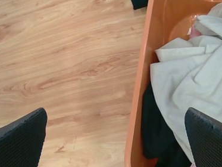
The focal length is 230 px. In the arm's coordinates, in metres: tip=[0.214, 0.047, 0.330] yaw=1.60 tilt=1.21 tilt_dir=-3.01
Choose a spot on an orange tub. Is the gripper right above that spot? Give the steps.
Orange tub: at (138, 139)
Spot straight below the gripper: (152, 141)
Error right in the picture ≈ -0.016 m
Error up in the picture ≈ 0.002 m
Picture right, in the arm's axes = (cos(yaw), sin(yaw)) = (cos(1.60), sin(1.60)) = (-0.029, 1.000)
Picture up, in the arm's axes = (-sin(yaw), cos(yaw)) = (-1.000, -0.029)
Move = error right × picture right + error up × picture up = -0.016 × (-0.029, 1.000) + 0.002 × (-1.000, -0.029) = (-0.002, -0.016) m
Target = tip + move = (0.214, 0.047) + (-0.002, -0.016) = (0.212, 0.031) m
Length of the move = √((-0.002)² + (-0.016)²) = 0.016 m
Lined up (within 0.02 m)? 0.016 < 0.02, so yes
